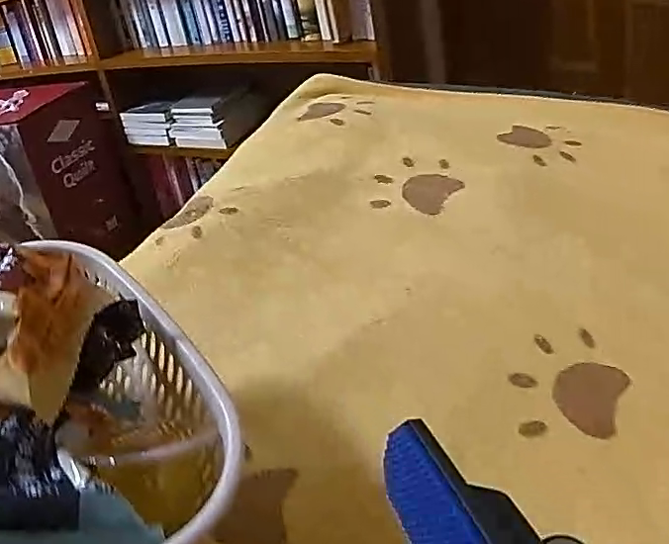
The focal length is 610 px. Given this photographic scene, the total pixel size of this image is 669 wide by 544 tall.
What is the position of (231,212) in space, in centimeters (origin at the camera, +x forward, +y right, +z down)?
(38.4, -6.6, -3.8)

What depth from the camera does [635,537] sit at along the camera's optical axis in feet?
0.686

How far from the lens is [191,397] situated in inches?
8.40

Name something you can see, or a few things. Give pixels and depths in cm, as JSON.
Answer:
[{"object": "yellow paw-print cloth", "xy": [525, 307], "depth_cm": 31.4}, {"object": "small dark packet", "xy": [30, 484], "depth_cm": 14.9}, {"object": "white basket", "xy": [208, 405], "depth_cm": 20.4}]

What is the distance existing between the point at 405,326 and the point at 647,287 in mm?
146

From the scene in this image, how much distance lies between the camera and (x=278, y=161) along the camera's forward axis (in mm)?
436

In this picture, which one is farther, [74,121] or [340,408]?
[74,121]

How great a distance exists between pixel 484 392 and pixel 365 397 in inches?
2.21

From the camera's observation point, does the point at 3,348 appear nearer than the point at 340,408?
Yes

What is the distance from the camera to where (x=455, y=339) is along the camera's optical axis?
0.987 feet

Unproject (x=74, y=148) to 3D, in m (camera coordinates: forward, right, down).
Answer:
(1.527, -0.697, -0.341)

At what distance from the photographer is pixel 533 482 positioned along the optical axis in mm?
237

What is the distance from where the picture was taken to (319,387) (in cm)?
28.2

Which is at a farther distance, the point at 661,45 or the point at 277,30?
the point at 277,30

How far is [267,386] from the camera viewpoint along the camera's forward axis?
11.17 inches

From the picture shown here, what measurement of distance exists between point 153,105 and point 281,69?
37.5 cm

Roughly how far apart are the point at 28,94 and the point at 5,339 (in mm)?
1663

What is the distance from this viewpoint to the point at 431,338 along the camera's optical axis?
0.993 ft
